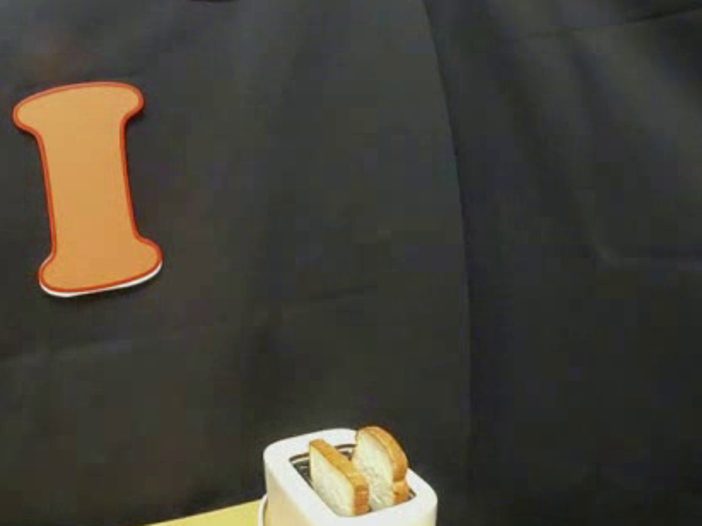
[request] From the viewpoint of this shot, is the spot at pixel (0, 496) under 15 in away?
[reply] No
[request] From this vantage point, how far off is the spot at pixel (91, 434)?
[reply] 25.4 in
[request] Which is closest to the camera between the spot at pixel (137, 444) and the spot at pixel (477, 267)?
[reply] The spot at pixel (137, 444)
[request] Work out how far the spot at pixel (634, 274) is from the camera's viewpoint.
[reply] 25.6 in
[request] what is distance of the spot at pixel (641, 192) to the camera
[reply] 24.9 in
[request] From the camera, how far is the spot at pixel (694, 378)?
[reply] 22.9 in
